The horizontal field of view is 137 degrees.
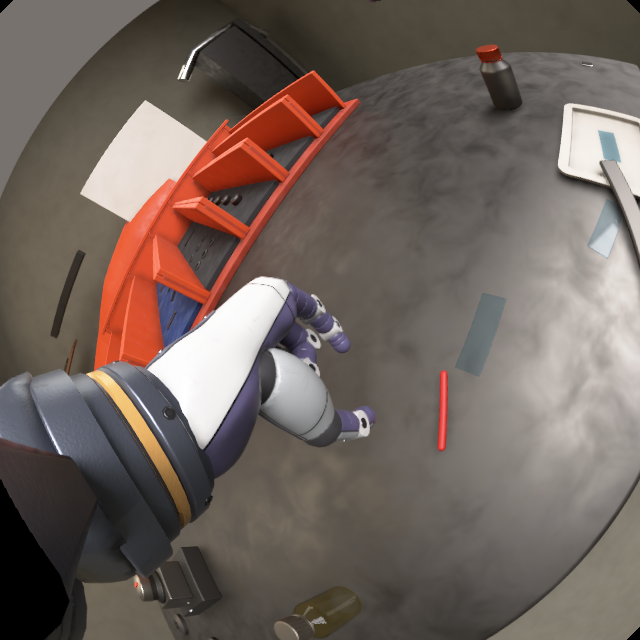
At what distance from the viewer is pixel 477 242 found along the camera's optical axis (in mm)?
269

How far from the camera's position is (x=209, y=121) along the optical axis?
189.2 centimetres

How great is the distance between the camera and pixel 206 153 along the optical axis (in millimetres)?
1150

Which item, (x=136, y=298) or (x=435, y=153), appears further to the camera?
(x=136, y=298)

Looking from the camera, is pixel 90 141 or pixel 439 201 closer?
pixel 439 201

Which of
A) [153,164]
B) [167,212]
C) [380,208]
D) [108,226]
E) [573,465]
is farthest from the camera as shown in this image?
[108,226]

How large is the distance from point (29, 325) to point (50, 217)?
1.081 metres

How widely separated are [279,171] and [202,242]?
42.7 cm

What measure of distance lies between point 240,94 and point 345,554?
263.4 cm

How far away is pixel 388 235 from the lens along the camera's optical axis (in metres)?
0.367

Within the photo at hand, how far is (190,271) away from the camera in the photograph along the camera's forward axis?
30.99 inches

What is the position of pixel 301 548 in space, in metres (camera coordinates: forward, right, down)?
(0.256, -0.024, 0.296)

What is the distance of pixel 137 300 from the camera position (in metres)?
0.934

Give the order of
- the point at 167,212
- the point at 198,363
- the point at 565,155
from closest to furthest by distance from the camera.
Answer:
the point at 198,363 → the point at 565,155 → the point at 167,212

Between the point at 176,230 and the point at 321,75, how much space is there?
251.0cm

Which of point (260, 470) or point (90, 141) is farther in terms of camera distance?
point (90, 141)

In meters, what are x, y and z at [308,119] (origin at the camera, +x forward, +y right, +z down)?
(0.603, -0.032, -0.563)

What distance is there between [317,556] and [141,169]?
79.57 inches

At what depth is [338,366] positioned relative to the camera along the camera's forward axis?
1.113 ft

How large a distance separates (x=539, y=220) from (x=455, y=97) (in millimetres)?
399

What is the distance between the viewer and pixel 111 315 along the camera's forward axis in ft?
3.853

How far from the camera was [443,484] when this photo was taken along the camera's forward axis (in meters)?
0.201

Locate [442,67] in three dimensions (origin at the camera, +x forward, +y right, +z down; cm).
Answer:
(45.5, 34.7, -71.5)
